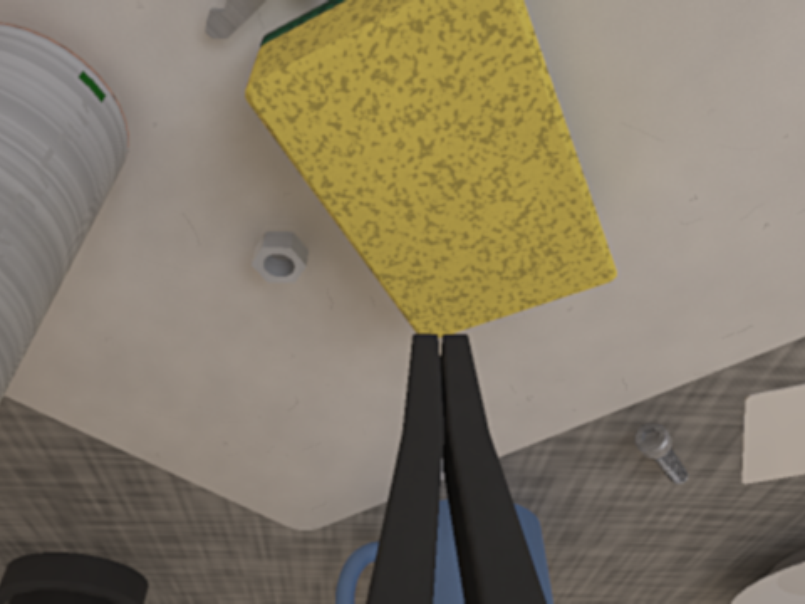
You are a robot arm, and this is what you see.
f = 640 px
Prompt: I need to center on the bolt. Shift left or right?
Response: Right, no doubt.

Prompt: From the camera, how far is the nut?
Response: Looks like 221 mm.

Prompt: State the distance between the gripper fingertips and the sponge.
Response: About 58 mm from the sponge.

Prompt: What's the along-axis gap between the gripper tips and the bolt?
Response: It's 73 mm.

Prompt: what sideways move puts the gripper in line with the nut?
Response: It comes to 51 mm left.

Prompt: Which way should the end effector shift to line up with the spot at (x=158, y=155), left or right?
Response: Looks like left.

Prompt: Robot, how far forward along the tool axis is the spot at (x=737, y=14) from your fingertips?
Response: 88 mm forward.

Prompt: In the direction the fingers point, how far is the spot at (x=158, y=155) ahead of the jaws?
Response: 87 mm or so.

